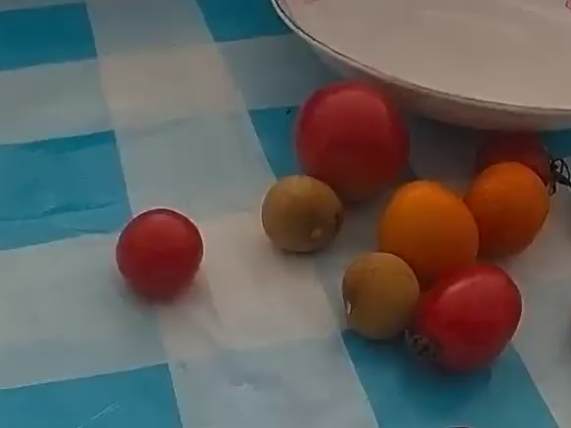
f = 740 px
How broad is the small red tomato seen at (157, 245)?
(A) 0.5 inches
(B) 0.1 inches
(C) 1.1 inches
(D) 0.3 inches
C
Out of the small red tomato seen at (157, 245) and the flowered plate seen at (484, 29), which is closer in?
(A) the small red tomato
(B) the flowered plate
A
